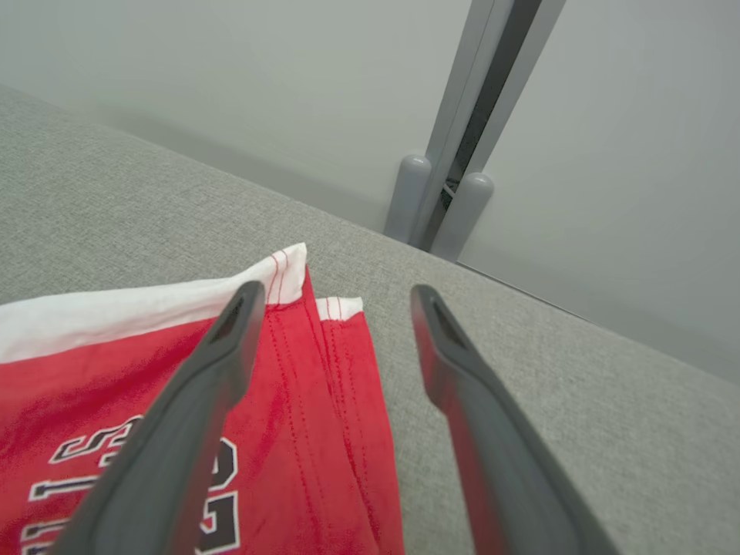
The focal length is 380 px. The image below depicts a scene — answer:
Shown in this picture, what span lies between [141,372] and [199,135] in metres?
0.507

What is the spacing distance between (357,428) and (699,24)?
37.5 cm

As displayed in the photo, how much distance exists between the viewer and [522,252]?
1.704 ft

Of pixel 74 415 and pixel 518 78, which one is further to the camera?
pixel 518 78

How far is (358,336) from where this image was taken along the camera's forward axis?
0.618 feet

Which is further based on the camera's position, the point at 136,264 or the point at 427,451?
the point at 136,264

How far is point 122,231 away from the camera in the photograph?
0.199 meters

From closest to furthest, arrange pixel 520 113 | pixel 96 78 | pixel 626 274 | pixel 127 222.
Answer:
pixel 127 222, pixel 520 113, pixel 626 274, pixel 96 78

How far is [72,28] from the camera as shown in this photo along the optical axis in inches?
18.68

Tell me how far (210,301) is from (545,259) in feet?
1.531

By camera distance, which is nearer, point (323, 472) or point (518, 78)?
point (323, 472)

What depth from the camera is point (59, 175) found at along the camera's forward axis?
21.8 centimetres

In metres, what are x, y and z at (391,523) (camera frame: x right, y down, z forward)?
(0.008, 0.092, 0.141)

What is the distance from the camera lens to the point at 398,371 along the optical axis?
0.182 metres

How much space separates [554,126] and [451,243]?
0.203 metres

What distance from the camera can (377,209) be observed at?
1.772 ft

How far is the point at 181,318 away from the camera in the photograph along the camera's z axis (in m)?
0.156

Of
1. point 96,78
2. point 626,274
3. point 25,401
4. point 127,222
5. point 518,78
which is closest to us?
point 25,401

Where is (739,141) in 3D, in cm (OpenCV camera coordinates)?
(31.6, -11.6, 32.7)

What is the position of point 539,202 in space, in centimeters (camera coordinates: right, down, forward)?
(19.6, -8.8, 44.9)

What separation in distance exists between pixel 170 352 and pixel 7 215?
0.470ft

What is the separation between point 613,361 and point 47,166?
361 mm

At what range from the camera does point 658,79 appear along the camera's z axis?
1.010 feet
